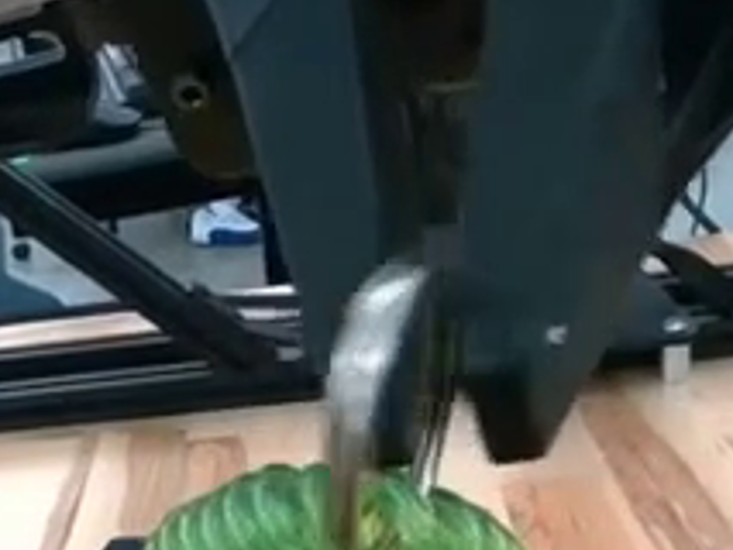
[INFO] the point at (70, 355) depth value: 0.597 m.
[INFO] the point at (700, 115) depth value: 0.127 m.
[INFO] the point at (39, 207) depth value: 0.524 m.
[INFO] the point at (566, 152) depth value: 0.087 m.
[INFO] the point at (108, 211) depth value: 0.897 m.
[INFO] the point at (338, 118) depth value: 0.092 m.
